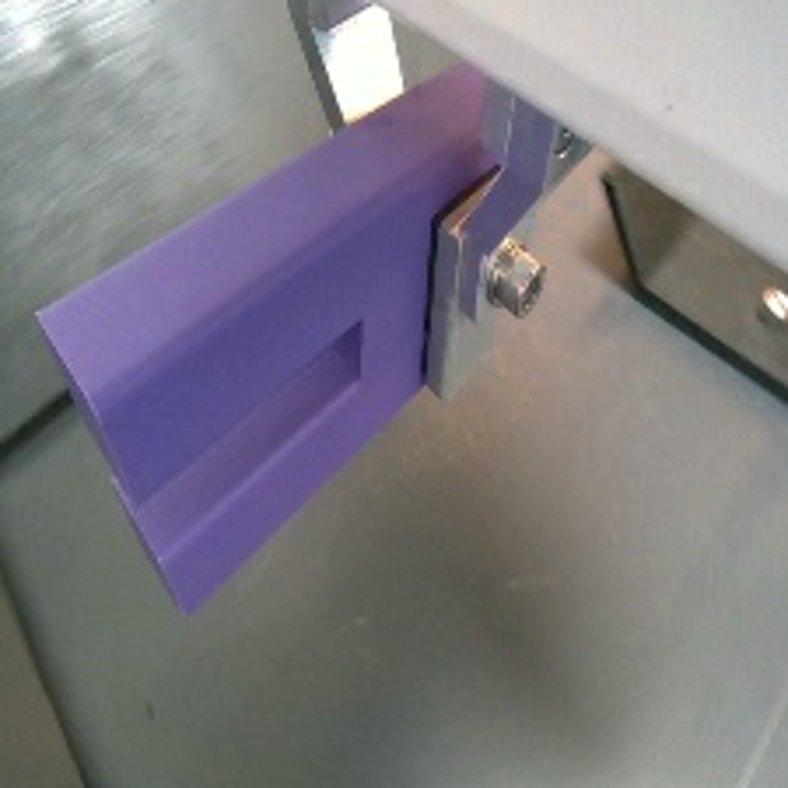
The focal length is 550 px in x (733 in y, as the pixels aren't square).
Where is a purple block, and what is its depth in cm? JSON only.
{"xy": [229, 365], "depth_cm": 9.7}
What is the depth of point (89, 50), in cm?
23.5
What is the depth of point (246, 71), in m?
0.26
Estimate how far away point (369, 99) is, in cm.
14.8
